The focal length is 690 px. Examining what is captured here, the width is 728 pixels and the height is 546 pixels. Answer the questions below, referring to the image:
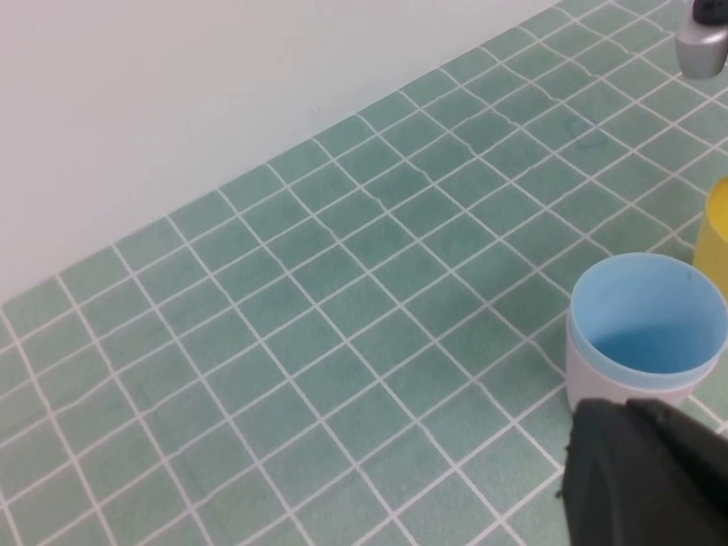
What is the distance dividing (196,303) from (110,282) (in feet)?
0.252

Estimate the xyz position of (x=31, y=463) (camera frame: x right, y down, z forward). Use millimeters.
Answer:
(-216, 119, 450)

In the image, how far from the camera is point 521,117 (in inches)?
22.14

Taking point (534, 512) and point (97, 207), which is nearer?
point (534, 512)

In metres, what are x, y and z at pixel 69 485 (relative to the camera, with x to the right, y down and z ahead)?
(-0.184, 0.128, 0.434)

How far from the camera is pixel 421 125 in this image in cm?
58.2

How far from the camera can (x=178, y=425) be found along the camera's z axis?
442 mm

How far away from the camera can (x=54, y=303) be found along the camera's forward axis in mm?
527

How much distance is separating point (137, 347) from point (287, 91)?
230mm

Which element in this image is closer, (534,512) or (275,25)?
(534,512)

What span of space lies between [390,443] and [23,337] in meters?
0.294

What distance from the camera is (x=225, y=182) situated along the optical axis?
569 millimetres

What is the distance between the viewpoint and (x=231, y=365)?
0.462 metres

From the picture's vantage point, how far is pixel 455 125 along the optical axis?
57.3 cm

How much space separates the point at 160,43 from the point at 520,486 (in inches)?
14.23

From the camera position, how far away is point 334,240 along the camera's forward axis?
516mm
